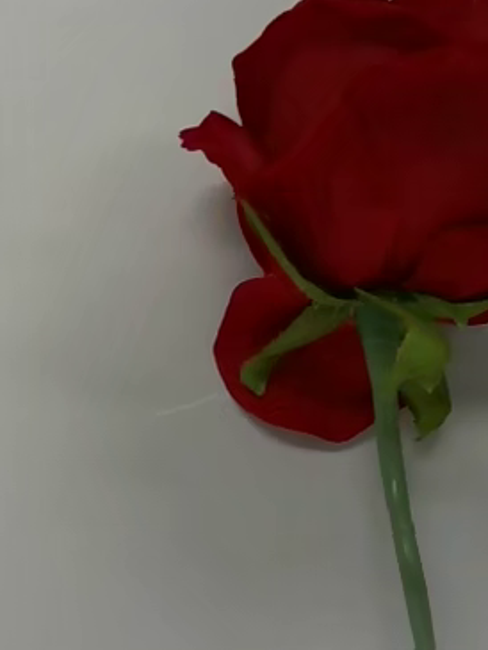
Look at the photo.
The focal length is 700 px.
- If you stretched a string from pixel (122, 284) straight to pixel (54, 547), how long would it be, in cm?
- My estimate is 6.7 centimetres.
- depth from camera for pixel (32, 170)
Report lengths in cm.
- I'd say 18.6 centimetres.
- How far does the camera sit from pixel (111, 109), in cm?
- Somewhere near 19.0 centimetres.
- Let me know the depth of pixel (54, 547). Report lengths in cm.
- 16.8 centimetres, roughly.
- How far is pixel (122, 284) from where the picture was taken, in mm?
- It's about 181 millimetres away.
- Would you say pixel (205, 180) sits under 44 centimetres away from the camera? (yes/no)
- Yes.
